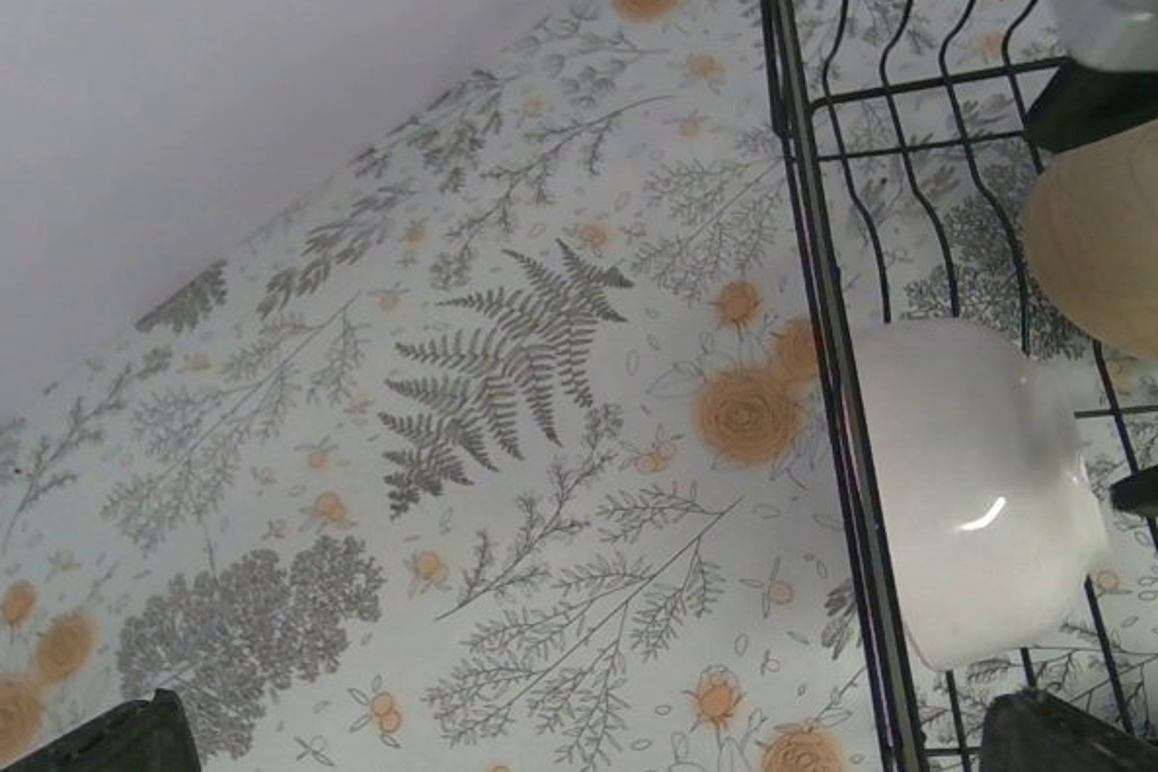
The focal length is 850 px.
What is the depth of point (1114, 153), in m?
0.29
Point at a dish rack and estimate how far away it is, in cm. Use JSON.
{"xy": [868, 34], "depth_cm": 43.0}
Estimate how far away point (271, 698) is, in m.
0.36
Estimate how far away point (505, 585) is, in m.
0.36
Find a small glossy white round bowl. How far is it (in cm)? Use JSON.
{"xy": [995, 527], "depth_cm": 21.0}
